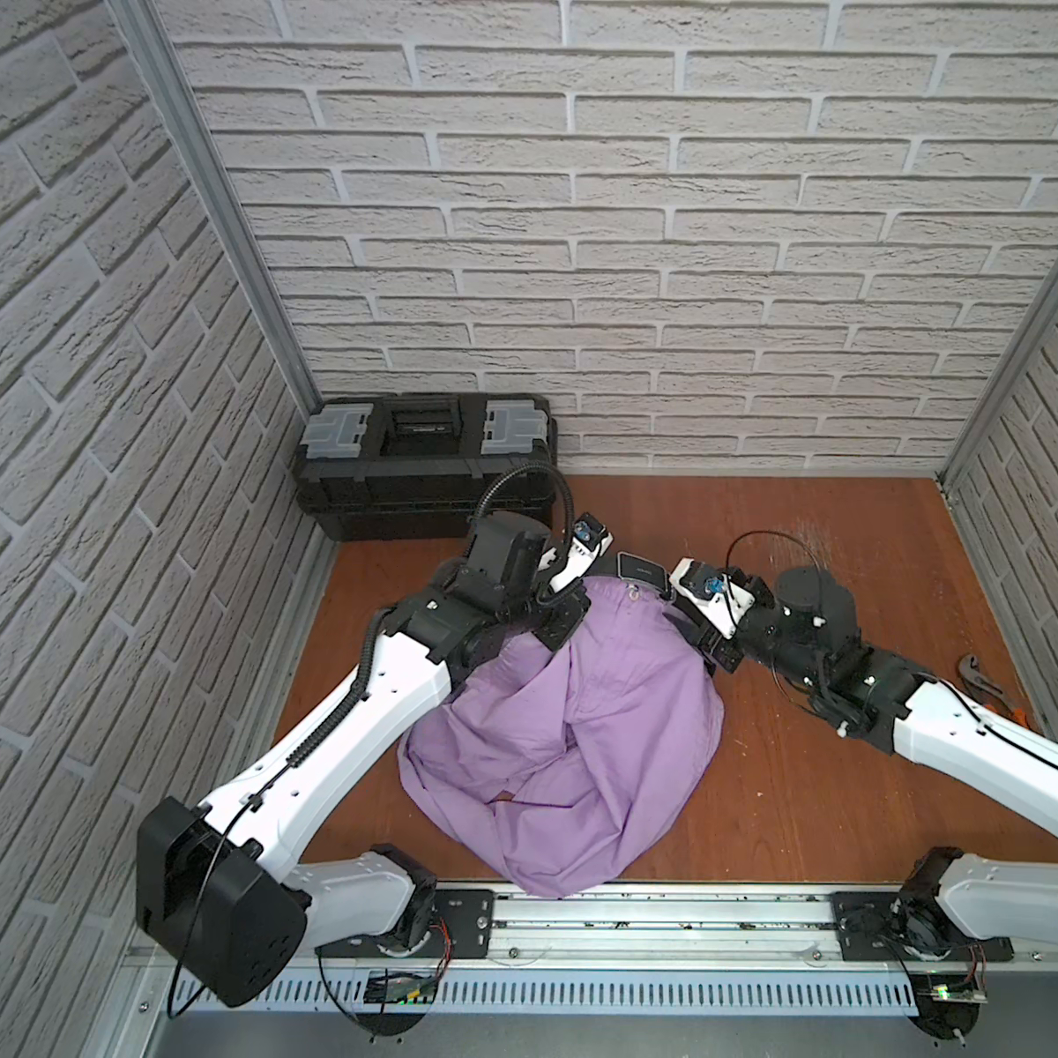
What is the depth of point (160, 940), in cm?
42.2
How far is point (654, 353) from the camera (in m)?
1.08
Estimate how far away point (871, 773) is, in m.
0.88
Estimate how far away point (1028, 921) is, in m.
0.56
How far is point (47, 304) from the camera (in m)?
0.61
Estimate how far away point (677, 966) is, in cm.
75.2
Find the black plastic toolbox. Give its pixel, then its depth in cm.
(366, 468), 99.8 cm
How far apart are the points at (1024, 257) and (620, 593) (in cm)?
78.2
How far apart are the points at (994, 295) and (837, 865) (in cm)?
86.9
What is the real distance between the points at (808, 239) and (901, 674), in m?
0.65
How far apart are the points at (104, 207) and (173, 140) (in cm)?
17.5
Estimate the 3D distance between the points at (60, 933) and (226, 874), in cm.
46.0
